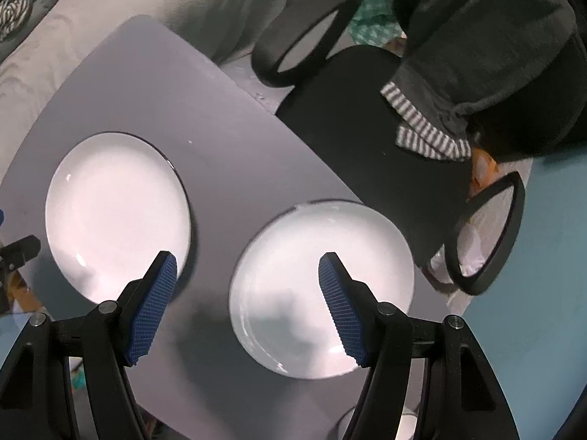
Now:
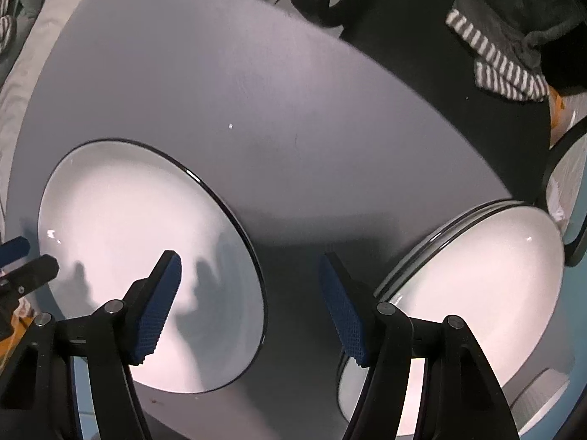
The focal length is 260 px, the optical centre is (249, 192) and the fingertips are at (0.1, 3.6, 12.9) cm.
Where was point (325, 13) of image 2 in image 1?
[274, 77]
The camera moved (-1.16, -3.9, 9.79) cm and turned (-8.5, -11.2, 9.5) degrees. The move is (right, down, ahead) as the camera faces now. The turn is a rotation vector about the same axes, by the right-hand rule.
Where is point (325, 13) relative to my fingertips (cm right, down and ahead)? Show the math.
Same point in image 1: (274, 77)
Lens distortion: too large to triangulate
Estimated depth ≈ 21.6 cm
Right of the camera ≈ 8.0 cm
Down from the camera ≈ -18.7 cm
From the fingertips = (right, down, depth) - fingertips = (8.0, -18.7, 21.6) - (0.1, 3.6, 12.9) = (7.9, -22.3, 8.7) cm
Between the fingers? no
